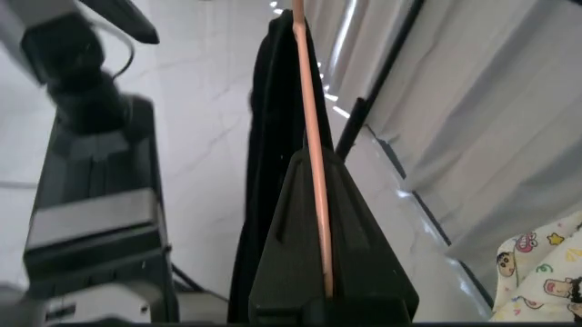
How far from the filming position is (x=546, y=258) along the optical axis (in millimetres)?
499

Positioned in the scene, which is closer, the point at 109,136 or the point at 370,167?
the point at 109,136

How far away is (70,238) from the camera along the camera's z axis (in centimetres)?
35.4

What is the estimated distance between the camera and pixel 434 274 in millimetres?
1316

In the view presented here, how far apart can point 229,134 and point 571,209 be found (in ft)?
4.892

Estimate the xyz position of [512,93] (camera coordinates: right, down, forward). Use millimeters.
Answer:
(867, -281, 1126)

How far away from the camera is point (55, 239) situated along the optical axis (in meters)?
0.352

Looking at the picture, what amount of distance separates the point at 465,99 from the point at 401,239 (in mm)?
692

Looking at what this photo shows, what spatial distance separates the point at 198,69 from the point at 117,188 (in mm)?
1797

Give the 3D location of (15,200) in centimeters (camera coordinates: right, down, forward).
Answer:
(-111.3, 14.2, 118.2)

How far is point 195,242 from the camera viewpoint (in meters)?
1.218

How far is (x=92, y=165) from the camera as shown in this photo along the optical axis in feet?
1.389

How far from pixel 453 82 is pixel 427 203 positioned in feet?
2.021

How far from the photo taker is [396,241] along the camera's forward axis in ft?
4.598

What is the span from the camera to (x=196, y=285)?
3.599ft

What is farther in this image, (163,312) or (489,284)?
(489,284)

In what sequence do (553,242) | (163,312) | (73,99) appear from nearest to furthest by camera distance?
1. (163,312)
2. (73,99)
3. (553,242)

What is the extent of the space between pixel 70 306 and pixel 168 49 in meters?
2.156

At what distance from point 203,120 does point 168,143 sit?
0.256 metres

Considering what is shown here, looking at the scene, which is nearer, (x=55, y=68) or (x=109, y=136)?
(x=55, y=68)

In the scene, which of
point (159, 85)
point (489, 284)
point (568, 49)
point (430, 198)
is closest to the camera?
point (568, 49)

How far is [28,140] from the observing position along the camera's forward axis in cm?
138.6

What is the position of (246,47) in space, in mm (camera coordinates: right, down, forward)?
(-334, -933, 2321)
